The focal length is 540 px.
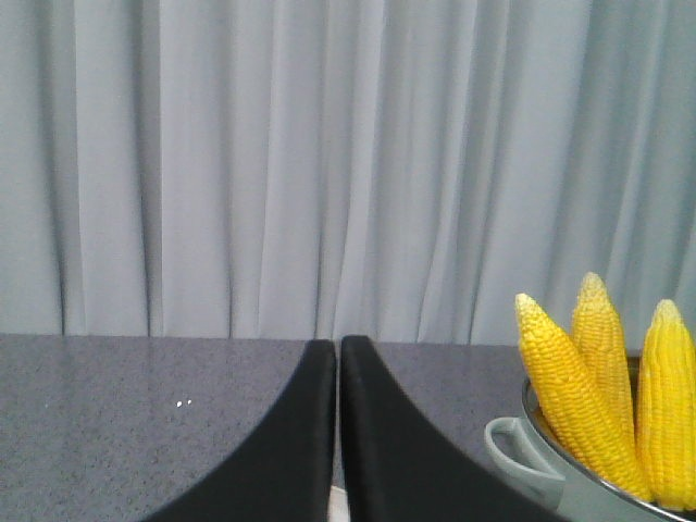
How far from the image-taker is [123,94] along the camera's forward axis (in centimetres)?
71.4

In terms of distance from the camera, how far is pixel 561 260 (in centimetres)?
82.8

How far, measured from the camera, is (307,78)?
72.1 cm

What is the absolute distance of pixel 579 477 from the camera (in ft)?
1.148

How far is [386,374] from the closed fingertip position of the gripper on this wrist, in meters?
0.025

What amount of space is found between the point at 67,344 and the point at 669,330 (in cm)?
74.1

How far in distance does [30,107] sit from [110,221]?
17.9 cm

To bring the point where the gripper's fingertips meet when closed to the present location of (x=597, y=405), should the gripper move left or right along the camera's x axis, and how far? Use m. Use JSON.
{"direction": "right", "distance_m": 0.192}

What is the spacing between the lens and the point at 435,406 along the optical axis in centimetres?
66.4

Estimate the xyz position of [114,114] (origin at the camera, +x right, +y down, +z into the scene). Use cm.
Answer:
(-29.5, -16.1, 71.7)

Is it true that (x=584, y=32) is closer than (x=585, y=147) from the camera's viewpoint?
Yes

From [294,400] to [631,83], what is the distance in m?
0.824

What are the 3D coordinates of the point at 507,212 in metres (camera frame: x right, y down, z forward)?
(0.248, -0.034, 0.788)

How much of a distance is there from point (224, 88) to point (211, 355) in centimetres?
37.0

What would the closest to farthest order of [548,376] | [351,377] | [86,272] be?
[351,377]
[548,376]
[86,272]

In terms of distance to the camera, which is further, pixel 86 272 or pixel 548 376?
pixel 86 272

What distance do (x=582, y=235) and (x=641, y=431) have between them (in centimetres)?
42.2

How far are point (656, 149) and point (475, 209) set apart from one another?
0.271 metres

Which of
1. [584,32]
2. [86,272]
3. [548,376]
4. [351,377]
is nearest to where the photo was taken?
[351,377]

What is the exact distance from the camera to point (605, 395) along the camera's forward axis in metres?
0.413

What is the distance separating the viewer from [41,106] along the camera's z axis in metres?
0.726

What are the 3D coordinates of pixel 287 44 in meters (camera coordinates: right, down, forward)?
(-0.064, -0.248, 0.696)

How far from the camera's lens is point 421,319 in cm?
82.9

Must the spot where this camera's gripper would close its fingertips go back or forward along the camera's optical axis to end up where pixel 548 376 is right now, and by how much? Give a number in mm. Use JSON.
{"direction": "forward", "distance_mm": 289}

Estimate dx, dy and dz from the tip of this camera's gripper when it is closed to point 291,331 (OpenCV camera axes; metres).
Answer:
(-0.070, 0.116, 0.701)

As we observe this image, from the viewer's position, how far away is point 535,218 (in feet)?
2.580

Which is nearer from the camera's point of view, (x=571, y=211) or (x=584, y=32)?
(x=584, y=32)
